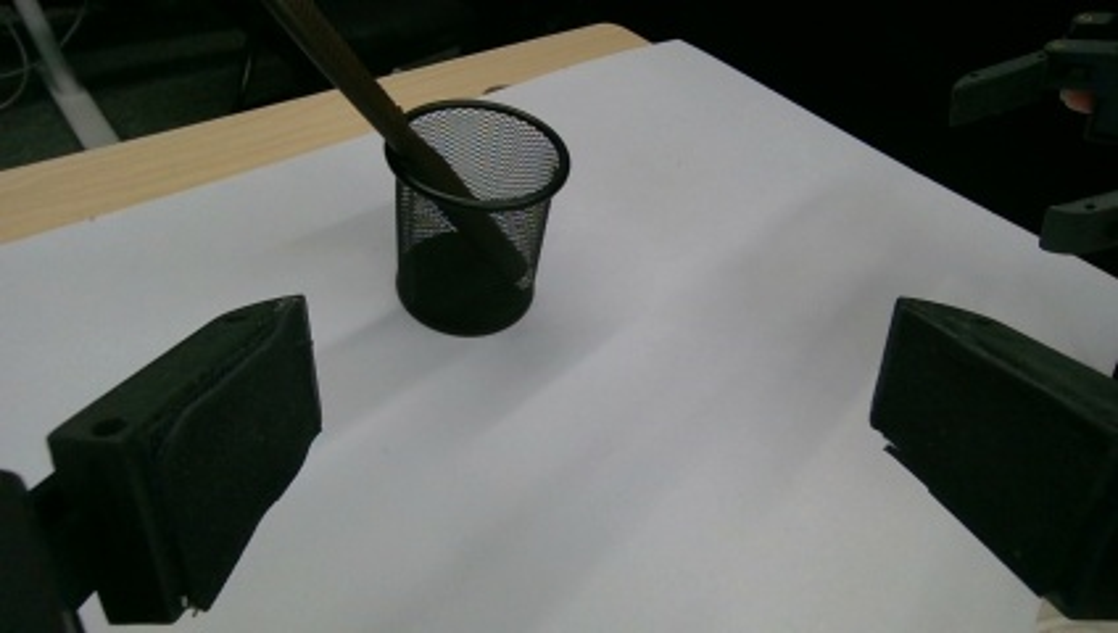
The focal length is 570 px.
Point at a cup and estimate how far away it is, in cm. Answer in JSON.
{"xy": [468, 238], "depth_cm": 27.2}
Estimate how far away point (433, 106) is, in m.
0.297
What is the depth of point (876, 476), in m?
0.316
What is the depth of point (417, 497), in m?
0.263
